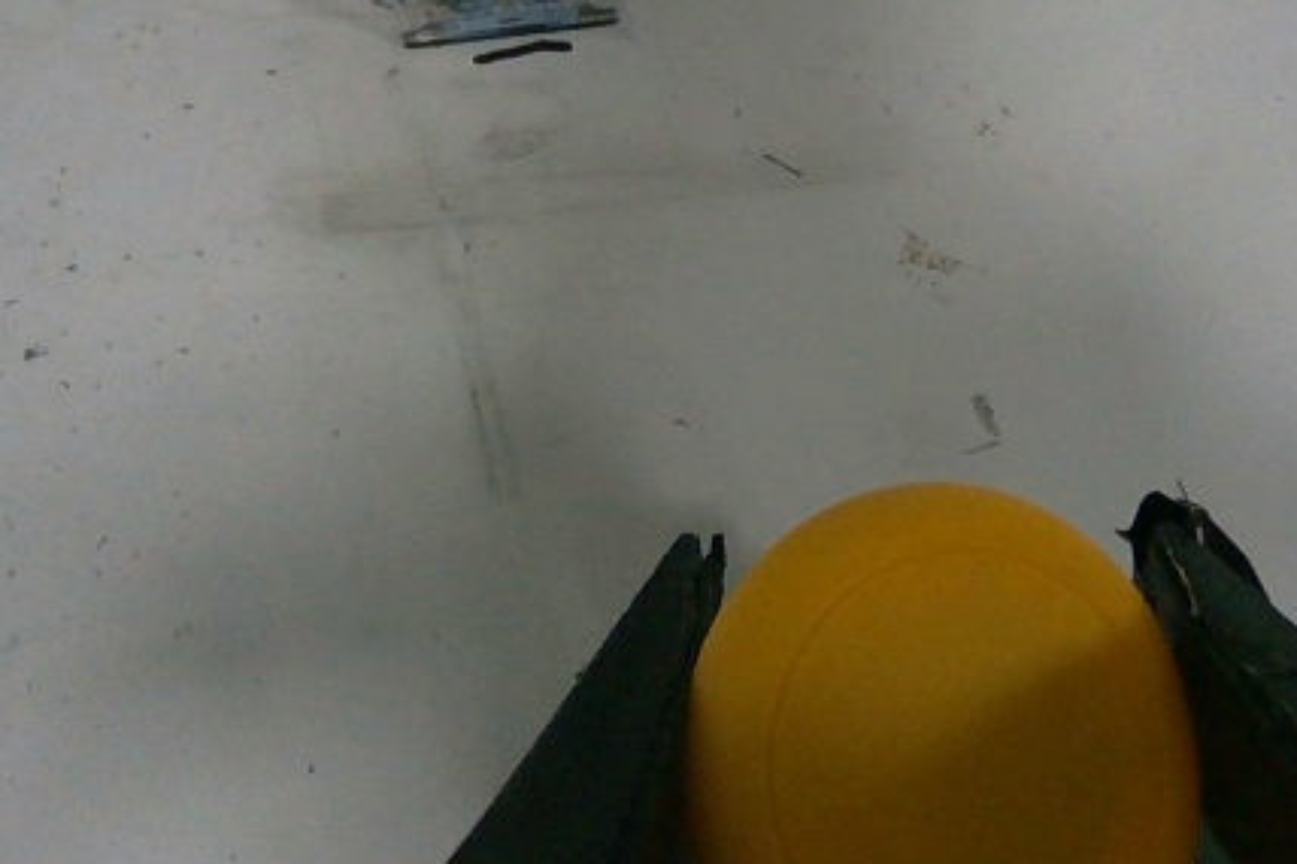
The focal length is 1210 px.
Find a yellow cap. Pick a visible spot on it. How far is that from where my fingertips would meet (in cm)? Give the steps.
Where the fingertips would meet: pixel (873, 550), depth ≈ 10.0 cm
Yellow cap: pixel (946, 777), depth ≈ 7.6 cm
Ahead = object depth - fingertip depth = 7.6 - 10.0 = -2.4 cm
Right of the fingertips ≈ 0.3 cm
Down from the fingertips ≈ 0.9 cm
Straight-line distance = sqrt(ahead^2 + right^2 + down^2) = sqrt((-2.4)^2 + 0.3^2 + 0.9^2) = 2.6 cm
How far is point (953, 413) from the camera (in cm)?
17.1
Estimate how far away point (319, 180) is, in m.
0.170
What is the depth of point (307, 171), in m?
0.170
